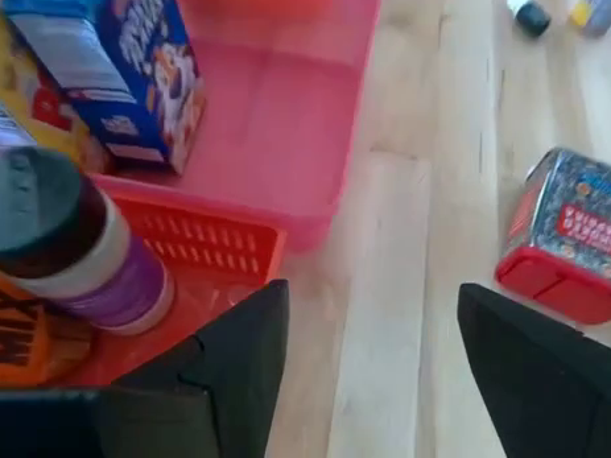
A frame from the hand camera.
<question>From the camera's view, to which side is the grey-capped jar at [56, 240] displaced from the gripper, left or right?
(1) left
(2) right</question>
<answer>(1) left</answer>
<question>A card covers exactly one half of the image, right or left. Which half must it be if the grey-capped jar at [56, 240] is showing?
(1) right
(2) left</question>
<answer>(1) right</answer>
